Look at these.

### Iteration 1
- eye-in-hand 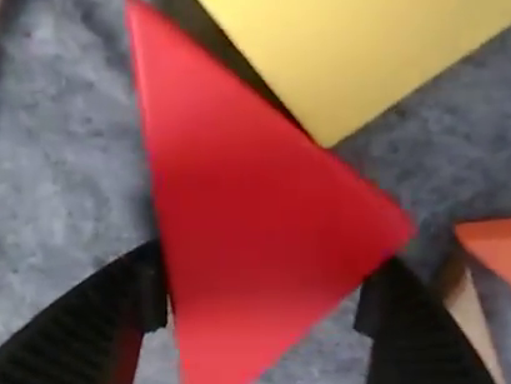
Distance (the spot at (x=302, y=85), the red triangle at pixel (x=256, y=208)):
0.9in
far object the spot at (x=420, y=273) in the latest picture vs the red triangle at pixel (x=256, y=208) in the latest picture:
the spot at (x=420, y=273) in the latest picture

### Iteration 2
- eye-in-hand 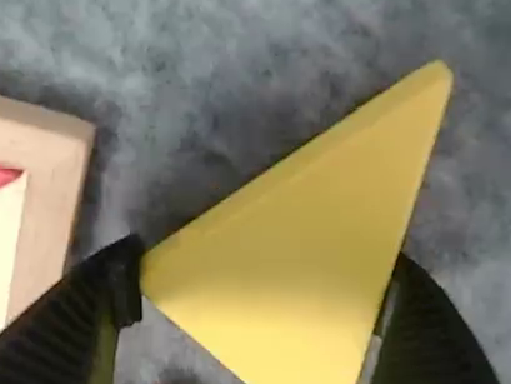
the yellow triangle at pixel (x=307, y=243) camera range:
4.1in
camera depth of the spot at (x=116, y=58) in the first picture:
3.8in

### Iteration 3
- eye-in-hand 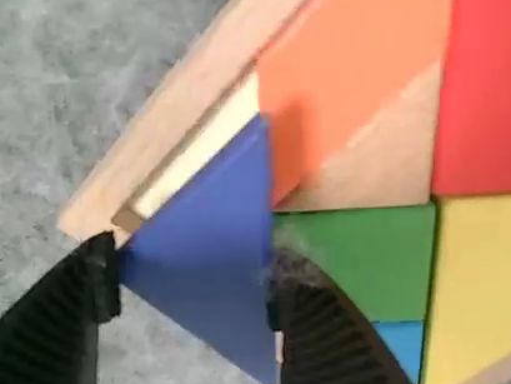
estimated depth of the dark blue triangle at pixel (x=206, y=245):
4.7in
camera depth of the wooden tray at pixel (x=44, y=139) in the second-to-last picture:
3.7in
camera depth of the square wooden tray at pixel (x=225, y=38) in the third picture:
4.2in
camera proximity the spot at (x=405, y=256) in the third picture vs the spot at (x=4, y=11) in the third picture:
the spot at (x=4, y=11) in the third picture
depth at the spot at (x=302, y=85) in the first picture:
3.6in
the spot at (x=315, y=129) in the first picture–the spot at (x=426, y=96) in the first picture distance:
0.9in
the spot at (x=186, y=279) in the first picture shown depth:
4.3in
